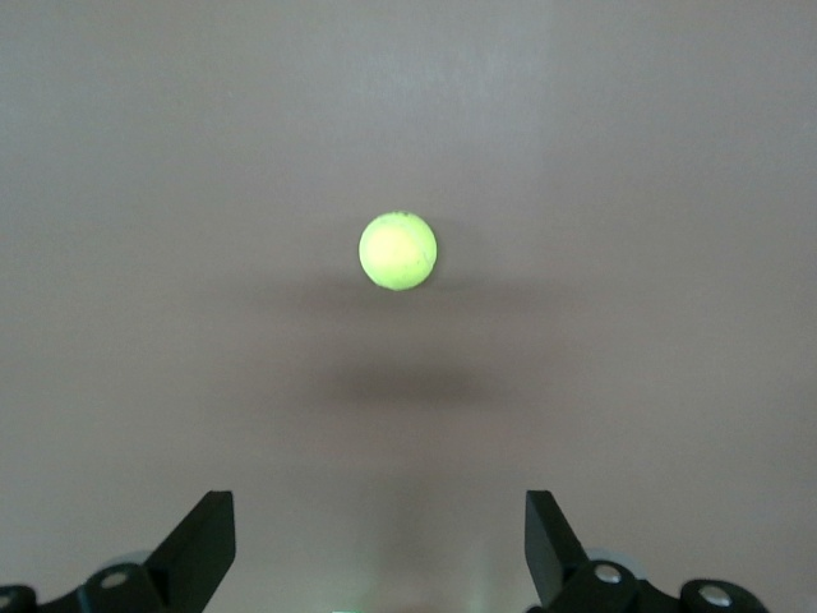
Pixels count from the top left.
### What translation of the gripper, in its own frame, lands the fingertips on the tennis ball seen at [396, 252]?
left 0.003 m, up 0.089 m, forward 0.243 m

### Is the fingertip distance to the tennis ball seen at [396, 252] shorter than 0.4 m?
yes

